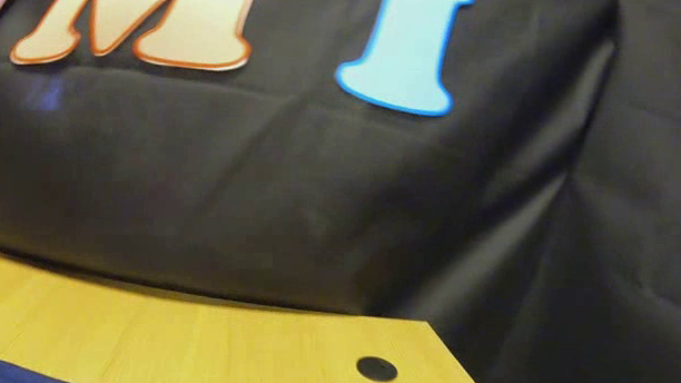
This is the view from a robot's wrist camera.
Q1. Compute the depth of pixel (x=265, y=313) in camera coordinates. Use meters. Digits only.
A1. 0.43

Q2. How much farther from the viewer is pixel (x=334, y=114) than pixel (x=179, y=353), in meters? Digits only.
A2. 0.08

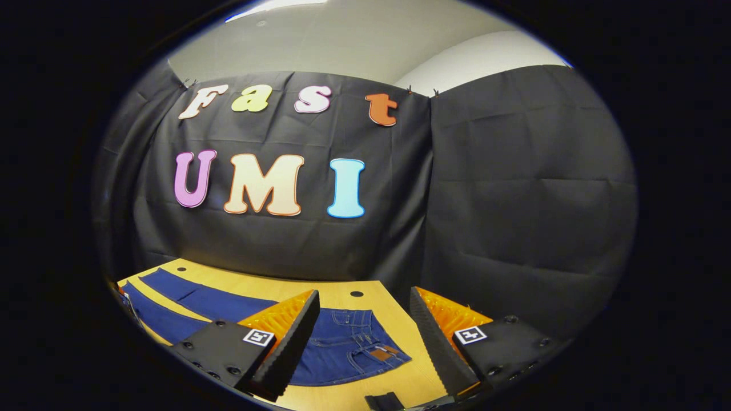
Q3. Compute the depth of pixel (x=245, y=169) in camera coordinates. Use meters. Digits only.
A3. 0.62

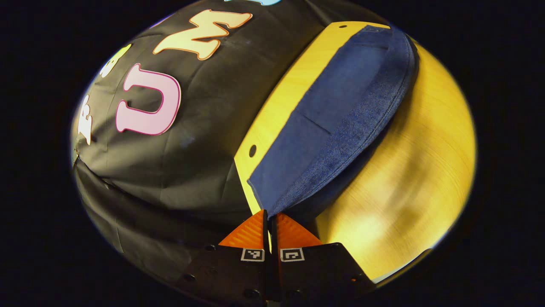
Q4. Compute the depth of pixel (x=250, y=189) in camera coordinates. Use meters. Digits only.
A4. 0.49

